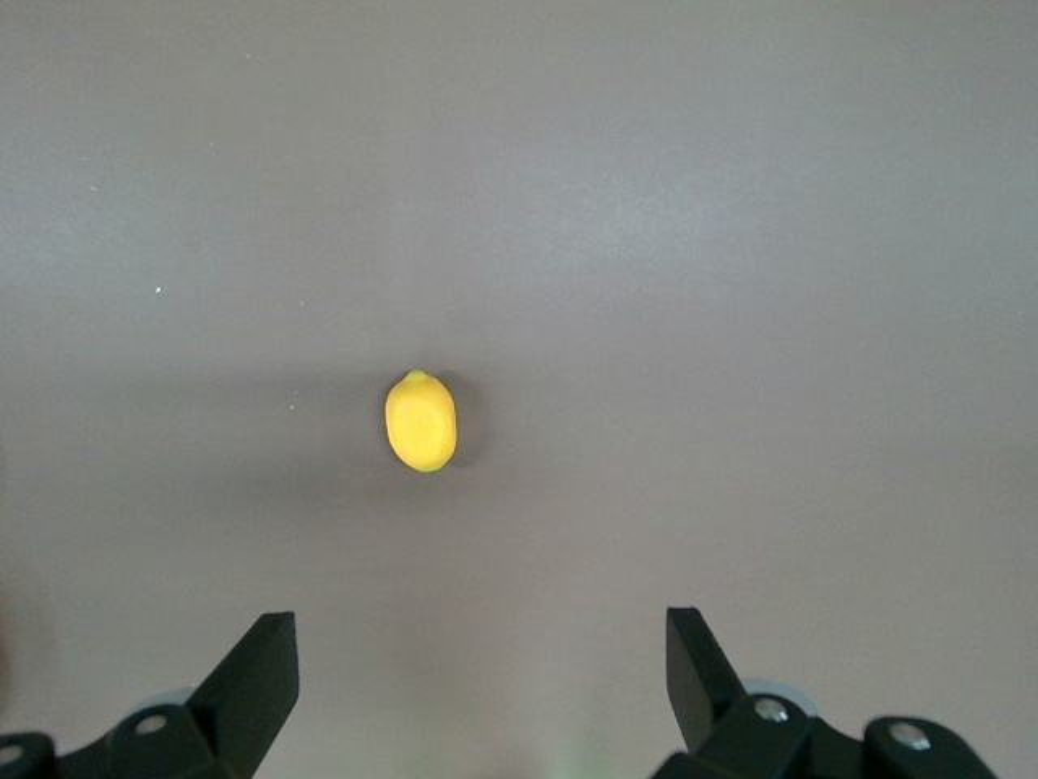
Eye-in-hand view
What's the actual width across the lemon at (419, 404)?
5.9 centimetres
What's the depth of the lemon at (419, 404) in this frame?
53.4 centimetres
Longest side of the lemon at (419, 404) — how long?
8.7 centimetres
